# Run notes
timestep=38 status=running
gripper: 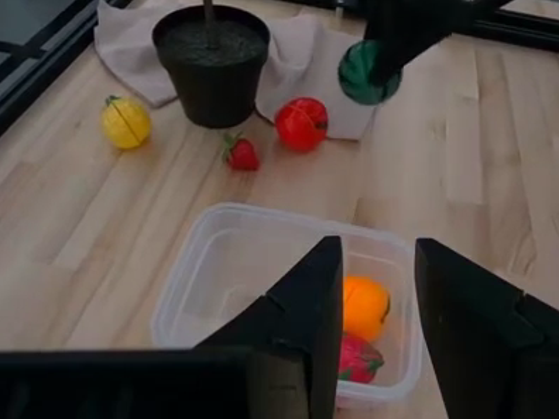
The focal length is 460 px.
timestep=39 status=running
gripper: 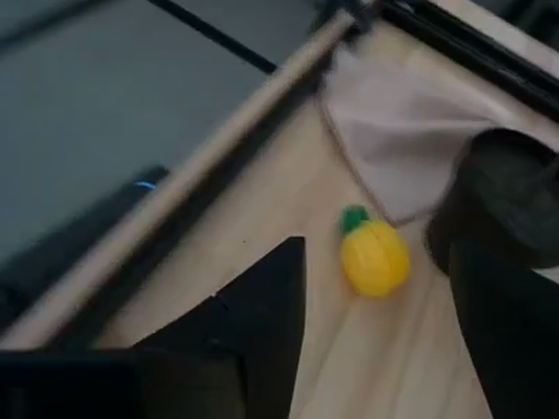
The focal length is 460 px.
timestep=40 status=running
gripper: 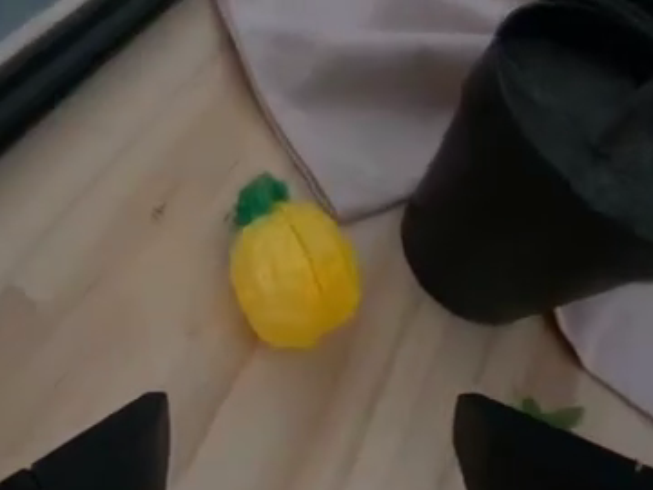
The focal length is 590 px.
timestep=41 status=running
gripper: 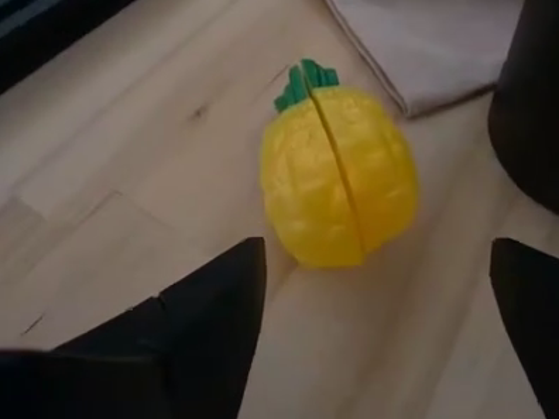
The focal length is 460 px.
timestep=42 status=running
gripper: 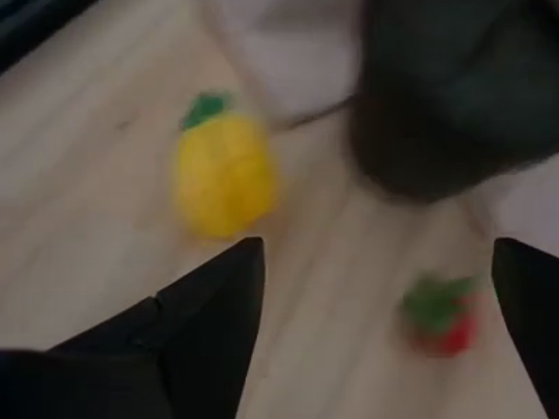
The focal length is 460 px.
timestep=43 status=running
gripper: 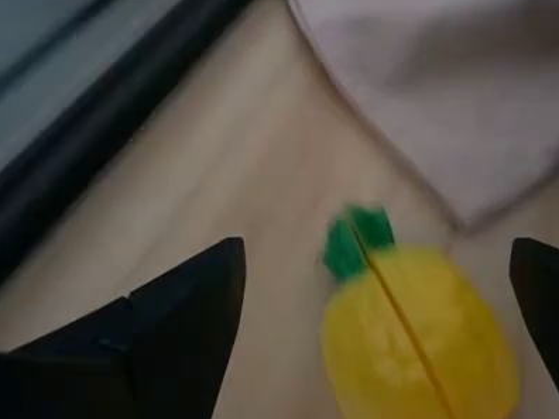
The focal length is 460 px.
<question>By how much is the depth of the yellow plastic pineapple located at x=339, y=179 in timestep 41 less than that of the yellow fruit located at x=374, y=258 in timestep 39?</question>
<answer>0.214 m.</answer>
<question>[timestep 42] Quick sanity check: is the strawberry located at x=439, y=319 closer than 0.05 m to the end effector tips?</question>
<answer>Nope.</answer>
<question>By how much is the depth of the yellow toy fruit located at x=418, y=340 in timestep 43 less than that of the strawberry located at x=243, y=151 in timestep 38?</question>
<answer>0.372 m.</answer>
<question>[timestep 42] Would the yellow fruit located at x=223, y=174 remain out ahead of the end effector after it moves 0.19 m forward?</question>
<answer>Nope.</answer>
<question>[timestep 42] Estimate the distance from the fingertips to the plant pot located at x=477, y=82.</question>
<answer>0.115 m.</answer>
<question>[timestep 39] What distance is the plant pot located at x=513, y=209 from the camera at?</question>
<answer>0.343 m.</answer>
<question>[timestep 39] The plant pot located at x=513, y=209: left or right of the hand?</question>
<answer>Right.</answer>
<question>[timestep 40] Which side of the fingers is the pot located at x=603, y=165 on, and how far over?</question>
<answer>Right by 0.117 m.</answer>
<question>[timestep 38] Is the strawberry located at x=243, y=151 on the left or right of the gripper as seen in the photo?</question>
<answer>Left.</answer>
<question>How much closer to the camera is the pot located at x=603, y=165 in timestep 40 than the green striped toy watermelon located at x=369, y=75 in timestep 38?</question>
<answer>0.203 m.</answer>
